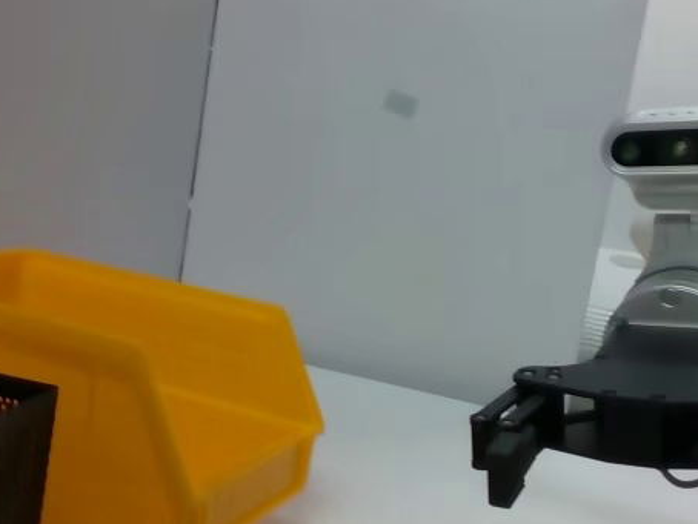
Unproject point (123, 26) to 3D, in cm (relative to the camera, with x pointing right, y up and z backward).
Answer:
(-18.8, 19.6, -78.2)

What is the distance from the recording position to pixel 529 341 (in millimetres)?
889

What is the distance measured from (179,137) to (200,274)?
144mm

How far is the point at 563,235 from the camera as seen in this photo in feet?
2.865

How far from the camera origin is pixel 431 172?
893 mm

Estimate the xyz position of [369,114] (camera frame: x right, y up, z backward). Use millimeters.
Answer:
(20, 142, -902)

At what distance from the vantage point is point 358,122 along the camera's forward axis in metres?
0.905

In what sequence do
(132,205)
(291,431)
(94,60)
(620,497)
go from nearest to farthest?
(291,431), (620,497), (94,60), (132,205)

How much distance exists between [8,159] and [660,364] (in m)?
0.475

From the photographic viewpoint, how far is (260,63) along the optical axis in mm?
922

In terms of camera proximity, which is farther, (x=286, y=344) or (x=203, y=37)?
(x=203, y=37)

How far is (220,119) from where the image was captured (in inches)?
36.84

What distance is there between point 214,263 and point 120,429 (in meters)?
0.550

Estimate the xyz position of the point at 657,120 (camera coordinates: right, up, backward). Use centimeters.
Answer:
(14.1, 6.5, -43.4)

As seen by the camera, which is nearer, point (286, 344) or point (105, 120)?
point (286, 344)

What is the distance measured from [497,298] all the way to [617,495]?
0.261 metres

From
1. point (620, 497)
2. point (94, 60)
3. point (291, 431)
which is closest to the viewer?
point (291, 431)

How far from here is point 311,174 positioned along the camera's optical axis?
92.0cm

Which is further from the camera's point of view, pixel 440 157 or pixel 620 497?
pixel 440 157

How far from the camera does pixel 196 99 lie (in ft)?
3.021

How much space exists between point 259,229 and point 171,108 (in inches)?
5.82

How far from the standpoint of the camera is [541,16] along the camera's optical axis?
86.0 centimetres

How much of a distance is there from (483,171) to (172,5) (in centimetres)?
32.3
